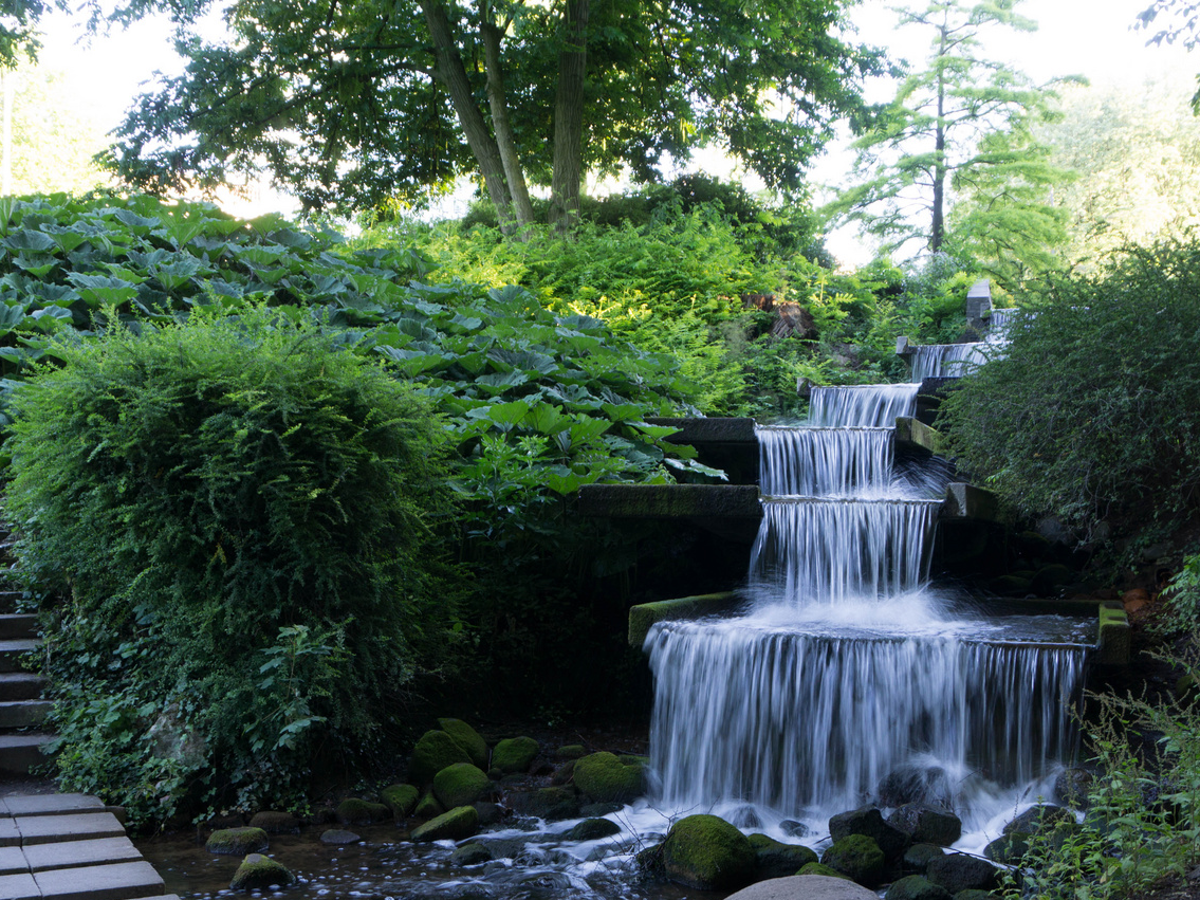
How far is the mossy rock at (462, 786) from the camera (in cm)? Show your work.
Opposite edges: (436, 797), (485, 772)
Physical size ~ 35.0 cm
Size in the image = sqrt((485 - 436)**2 + (797 - 772)**2) = 55 px
Focal length ~ 1080 px
Distance = focal length * physical size / size in the image = 1080 * 35.0 / 55 = 687.3 cm
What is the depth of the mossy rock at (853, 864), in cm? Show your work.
Opposite edges: (826, 848), (881, 880)
Physical size ~ 32.4 cm
Size in the image = sqrt((881 - 826)**2 + (880 - 848)**2) = 64 px
Distance = focal length * physical size / size in the image = 1080 * 32.4 / 64 = 546.8 cm
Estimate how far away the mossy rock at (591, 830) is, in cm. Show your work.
Opposite edges: (564, 833), (619, 826)
Physical size ~ 32.7 cm
Size in the image = sqrt((619 - 564)**2 + (833 - 826)**2) = 55 px
Distance = focal length * physical size / size in the image = 1080 * 32.7 / 55 = 642.1 cm
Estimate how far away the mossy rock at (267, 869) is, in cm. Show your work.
Opposite edges: (229, 885), (296, 878)
Physical size ~ 33.8 cm
Size in the image = sqrt((296 - 229)**2 + (885 - 878)**2) = 67 px
Distance = focal length * physical size / size in the image = 1080 * 33.8 / 67 = 544.8 cm
